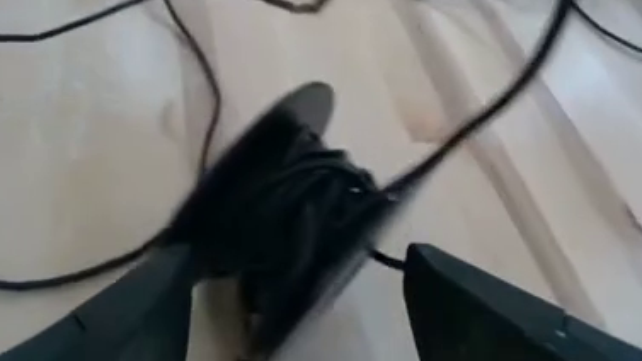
Question: Looking at this photo, what's the depth of the spot at pixel column 513, row 280?
[A] 19.5cm [B] 12.7cm
Answer: A

Question: What distance separates the spot at pixel column 336, row 208 from the camera?
[A] 6.9cm [B] 13.8cm
Answer: B

Question: Of the spot at pixel column 578, row 297 and the spot at pixel column 544, row 108, which sits deeper in the scene?
[A] the spot at pixel column 578, row 297 [B] the spot at pixel column 544, row 108
Answer: B

Question: does the spot at pixel column 382, row 271 sit closer to the lens than the spot at pixel column 584, row 75 does
[A] Yes [B] No
Answer: A

Question: Quick one: depth of the spot at pixel column 201, row 85?
[A] 20.6cm [B] 12.6cm
Answer: A

Question: For the log: distance between the spot at pixel column 382, row 271 and the spot at pixel column 336, row 208?
[A] 5.0cm [B] 13.3cm [C] 8.1cm [D] 21.7cm
Answer: A

